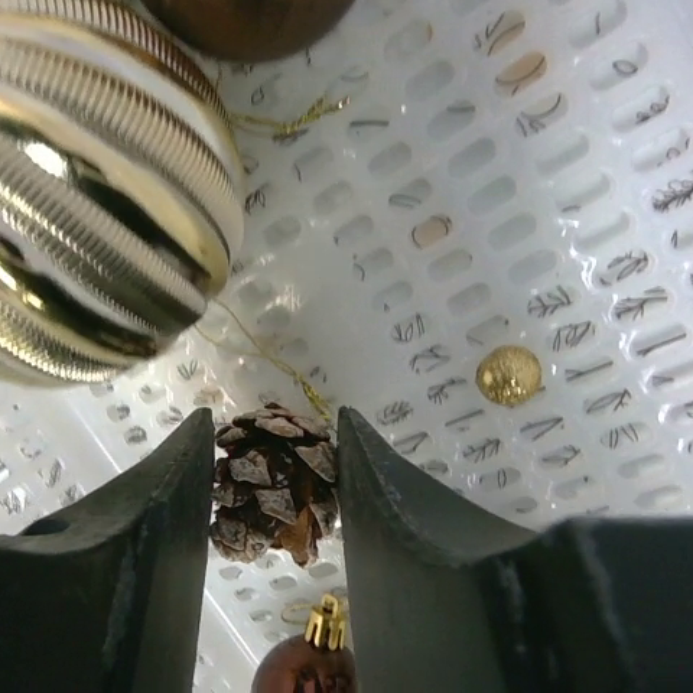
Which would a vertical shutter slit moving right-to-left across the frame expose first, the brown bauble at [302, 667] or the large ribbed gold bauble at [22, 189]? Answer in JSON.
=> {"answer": "the brown bauble"}
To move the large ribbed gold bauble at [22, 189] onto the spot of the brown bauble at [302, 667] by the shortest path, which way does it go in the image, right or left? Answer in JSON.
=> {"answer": "right"}
